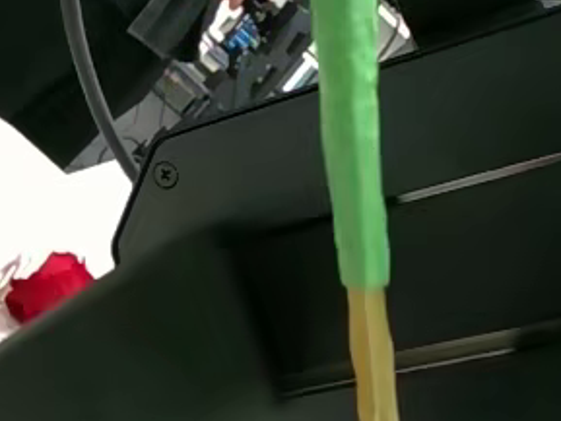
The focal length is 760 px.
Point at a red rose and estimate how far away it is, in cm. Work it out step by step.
Location: (61, 276)
Endpoints: (9, 308), (83, 262)
Span in the image = √((83 − 9)² + (308 − 262)²) = 87 px
Real span ≈ 7.0 cm
Depth = focal length × real span / span in the image = 760 × 7.0 / 87 = 61.1 cm
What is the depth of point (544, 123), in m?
0.104
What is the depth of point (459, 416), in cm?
11.7
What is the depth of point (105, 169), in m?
0.716
